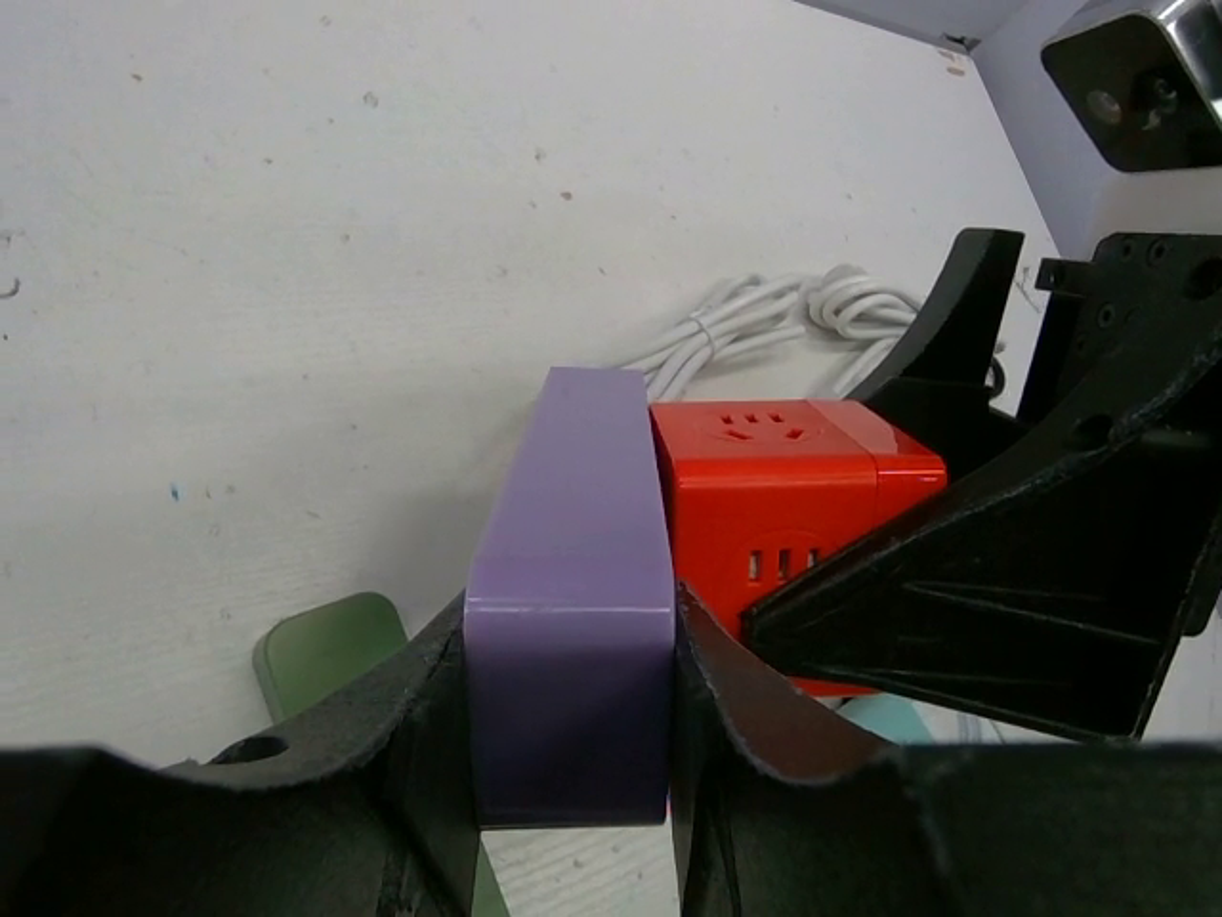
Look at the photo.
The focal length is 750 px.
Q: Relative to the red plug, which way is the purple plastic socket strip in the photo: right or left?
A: Left.
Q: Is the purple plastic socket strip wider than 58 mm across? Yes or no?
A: No.
